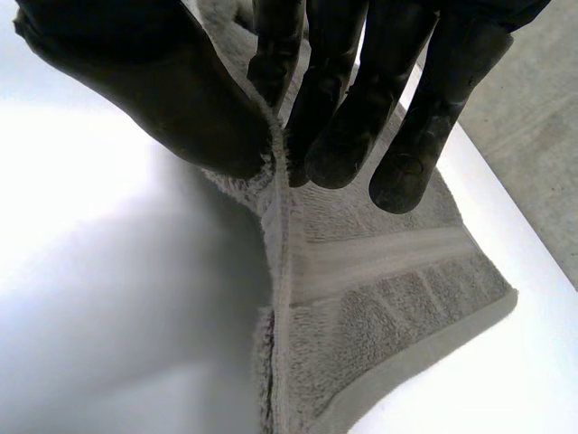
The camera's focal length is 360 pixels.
Out of the surface at x=562, y=135 and the surface at x=433, y=200, closest to the camera is the surface at x=433, y=200.
Between the surface at x=433, y=200 and the surface at x=520, y=383, the distance is 189 mm.
The estimated depth of the surface at x=420, y=390 from the camera is 232 mm.
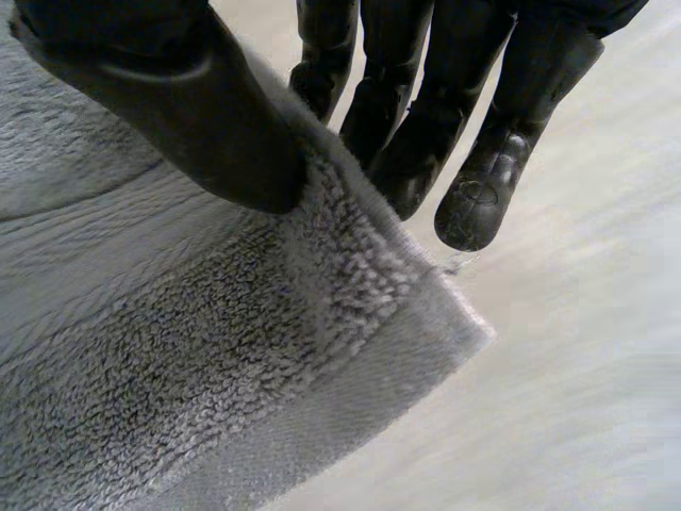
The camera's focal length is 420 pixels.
Between the surface at x=646, y=183 and the surface at x=558, y=301, the distance is 181 mm.
The estimated depth of the surface at x=471, y=294 from the camera is 514 mm.
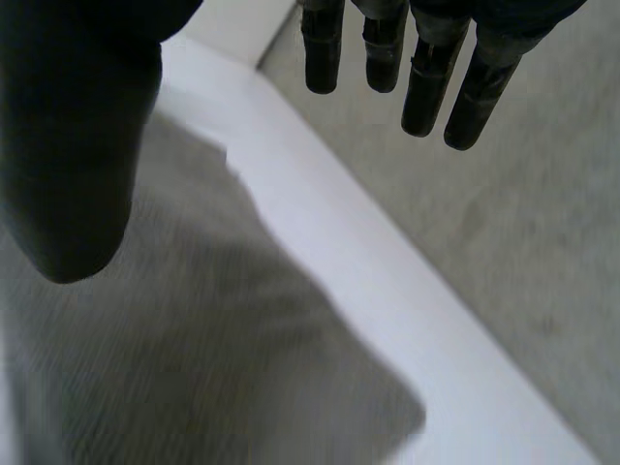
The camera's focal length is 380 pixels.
Between the surface at x=535, y=390 and the surface at x=290, y=160, the distance is 481 mm.
The estimated depth of the surface at x=585, y=73 from the camera is 509 mm.
